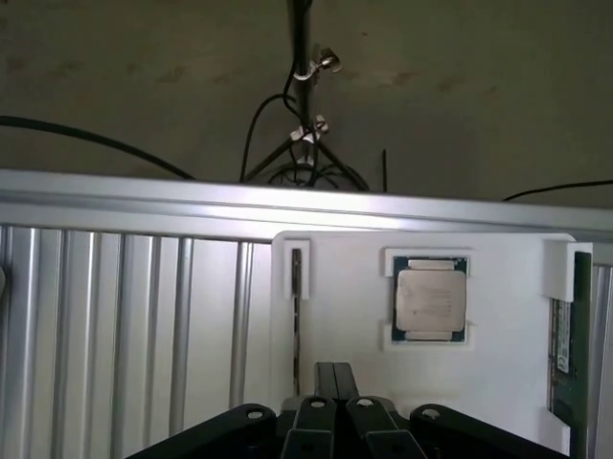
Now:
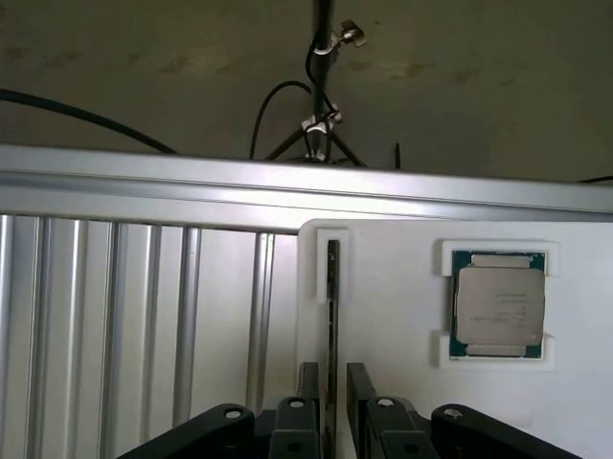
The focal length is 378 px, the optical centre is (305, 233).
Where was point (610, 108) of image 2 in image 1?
[586, 116]
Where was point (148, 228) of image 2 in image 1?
[150, 238]
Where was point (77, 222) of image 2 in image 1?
[92, 234]
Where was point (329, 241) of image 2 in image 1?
[293, 250]
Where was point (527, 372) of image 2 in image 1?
[455, 353]
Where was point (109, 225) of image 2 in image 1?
[118, 236]
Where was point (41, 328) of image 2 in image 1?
[63, 320]
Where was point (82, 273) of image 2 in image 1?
[96, 275]
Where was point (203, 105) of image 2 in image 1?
[199, 113]
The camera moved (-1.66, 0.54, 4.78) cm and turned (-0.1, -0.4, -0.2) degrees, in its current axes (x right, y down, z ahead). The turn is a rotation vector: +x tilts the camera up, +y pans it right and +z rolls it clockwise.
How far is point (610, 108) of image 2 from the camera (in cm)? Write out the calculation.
In image 1: (586, 116)
Lens distortion: small
Without the rotation = (586, 116) rotated by (0.1, 0.4, 0.2) degrees = (591, 116)
Disparity in x = 591 - 610 = -19 px
Pixels from centre = 591 - 305 = 286 px
Depth = (focal length * move right - pixels from centre * move ahead) / disparity = (378 * (-1.66) - 286 * 4.78) / (-19) = (-627.48 - 1367.08) / (-19) = -1994.56 / (-19) = 105.0 cm
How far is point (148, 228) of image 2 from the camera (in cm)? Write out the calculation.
In image 1: (150, 238)
Lens distortion: small
Without the rotation = (150, 238) rotated by (0.1, 0.4, 0.2) degrees = (153, 237)
Disparity in y = 237 - 228 = 9 px, too small to triangulate
Estimated depth: about 20.4 cm
